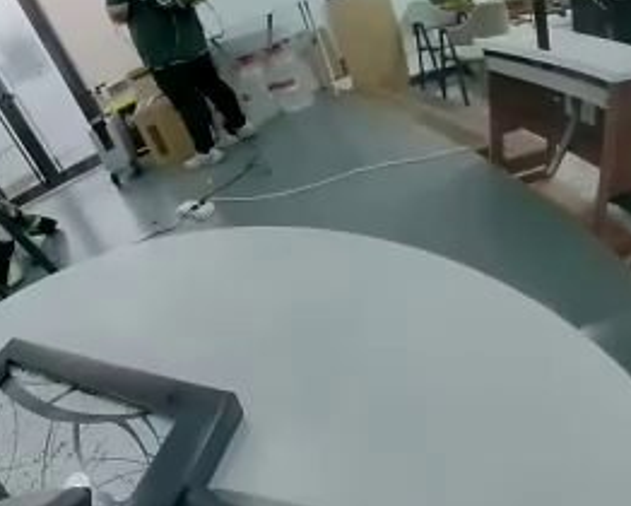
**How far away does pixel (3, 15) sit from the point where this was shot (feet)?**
7.5

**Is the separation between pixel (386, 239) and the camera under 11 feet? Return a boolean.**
True

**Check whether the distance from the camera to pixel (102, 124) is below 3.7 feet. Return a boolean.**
False

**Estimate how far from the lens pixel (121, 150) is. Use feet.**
8.3

